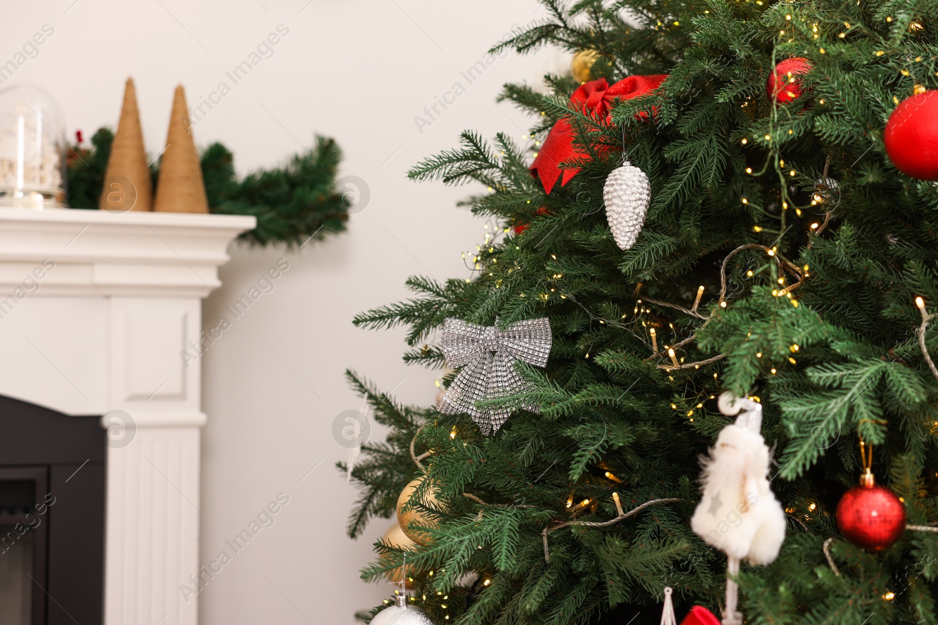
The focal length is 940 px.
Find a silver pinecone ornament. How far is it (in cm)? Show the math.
Pixel: (626, 202)
Endpoints: (625, 248), (628, 161)
Size in pixels = sqrt((628 - 625)^2 + (248 - 161)^2) = 87 px
Physical size: about 10.1 cm
Depth = focal length * physical size / size in pixels = 940 * 10.1 / 87 = 109.1 cm
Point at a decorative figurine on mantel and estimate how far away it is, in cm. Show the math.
Pixel: (128, 162)
Endpoints: (126, 210), (131, 78)
Size in pixels = sqrt((131 - 126)^2 + (210 - 78)^2) = 132 px
Physical size: about 25.2 cm
Depth = focal length * physical size / size in pixels = 940 * 25.2 / 132 = 179.5 cm
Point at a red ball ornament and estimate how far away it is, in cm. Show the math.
Pixel: (870, 515)
Endpoints: (851, 488), (891, 543)
Size in pixels = sqrt((891 - 851)^2 + (543 - 488)^2) = 68 px
Physical size: about 6.6 cm
Depth = focal length * physical size / size in pixels = 940 * 6.6 / 68 = 91.2 cm
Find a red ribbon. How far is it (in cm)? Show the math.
Pixel: (594, 107)
Endpoints: (534, 175), (656, 74)
Size in pixels = sqrt((656 - 534)^2 + (175 - 74)^2) = 158 px
Physical size: about 20.6 cm
Depth = focal length * physical size / size in pixels = 940 * 20.6 / 158 = 122.6 cm
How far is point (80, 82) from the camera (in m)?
1.97
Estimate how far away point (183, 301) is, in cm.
181.7
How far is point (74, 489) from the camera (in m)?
1.77
